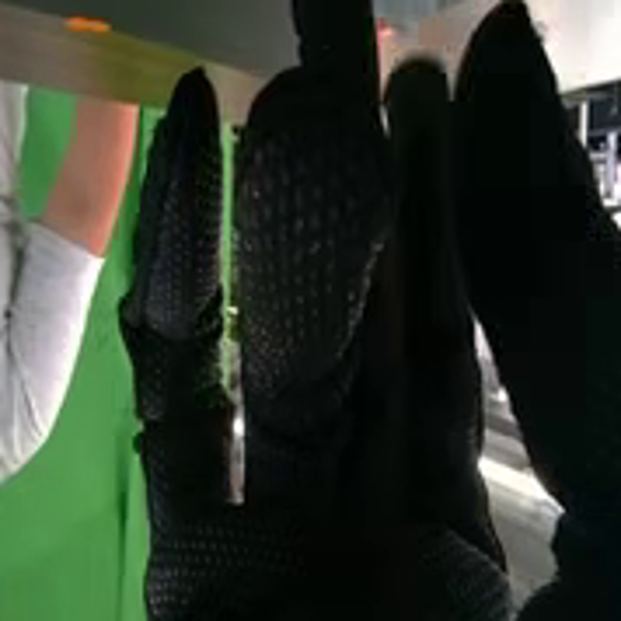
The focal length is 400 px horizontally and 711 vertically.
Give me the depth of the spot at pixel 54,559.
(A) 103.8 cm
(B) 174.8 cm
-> A
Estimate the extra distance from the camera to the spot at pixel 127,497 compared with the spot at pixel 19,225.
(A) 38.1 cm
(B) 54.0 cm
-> B
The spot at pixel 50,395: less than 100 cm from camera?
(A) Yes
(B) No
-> A
